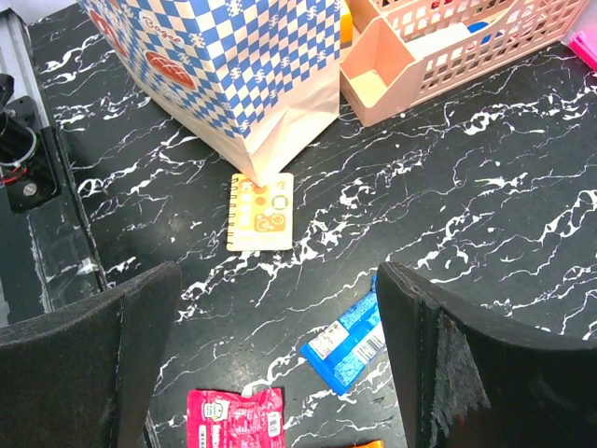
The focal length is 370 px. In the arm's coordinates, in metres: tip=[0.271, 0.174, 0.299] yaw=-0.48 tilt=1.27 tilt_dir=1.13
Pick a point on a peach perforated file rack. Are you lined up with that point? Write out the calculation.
Peach perforated file rack: pixel (396, 83)
Spot straight below the gripper: (315, 337)
Offset right in the picture ~ 0.109 m
Offset up in the picture ~ 0.284 m
Picture right, in the arm's axes = (cos(yaw), sin(yaw)) = (cos(-0.48), sin(-0.48)) = (0.887, -0.462)
Picture up, in the arm's axes = (-sin(yaw), cos(yaw)) = (0.462, 0.887)
Move = offset right * picture right + offset up * picture up = 0.109 * (0.887, -0.462) + 0.284 * (0.462, 0.887) = (0.228, 0.202) m
Goal = tip + move = (0.271, 0.174) + (0.228, 0.202) = (0.499, 0.376) m
Distance to move = sqrt(0.228**2 + 0.202**2) = 0.305 m
Lined up (within 0.02 m)? 0.305 >= 0.02, so no
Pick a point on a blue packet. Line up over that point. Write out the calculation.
Blue packet: pixel (342, 350)
Spot straight below the gripper: (315, 337)
Offset right in the picture ~ 0.028 m
Offset up in the picture ~ -0.013 m
Picture right, in the arm's axes = (cos(yaw), sin(yaw)) = (cos(-0.48), sin(-0.48)) = (0.887, -0.462)
Picture up, in the arm's axes = (-sin(yaw), cos(yaw)) = (0.462, 0.887)
Move = offset right * picture right + offset up * picture up = 0.028 * (0.887, -0.462) + (-0.013) * (0.462, 0.887) = (0.019, -0.024) m
Goal = tip + move = (0.271, 0.174) + (0.019, -0.024) = (0.290, 0.150) m
Distance to move = sqrt(0.019**2 + (-0.024)**2) = 0.031 m
Lined up already (within 0.02 m)? 0.031 >= 0.02, so no
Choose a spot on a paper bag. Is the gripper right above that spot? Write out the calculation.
Paper bag: pixel (245, 70)
Spot straight below the gripper: (315, 337)
Offset right in the picture ~ -0.046 m
Offset up in the picture ~ 0.209 m
Picture right, in the arm's axes = (cos(yaw), sin(yaw)) = (cos(-0.48), sin(-0.48)) = (0.887, -0.462)
Picture up, in the arm's axes = (-sin(yaw), cos(yaw)) = (0.462, 0.887)
Move = offset right * picture right + offset up * picture up = -0.046 * (0.887, -0.462) + 0.209 * (0.462, 0.887) = (0.056, 0.207) m
Goal = tip + move = (0.271, 0.174) + (0.056, 0.207) = (0.327, 0.381) m
Distance to move = sqrt(0.056**2 + 0.207**2) = 0.214 m
Lined up (within 0.02 m)? 0.214 >= 0.02, so no
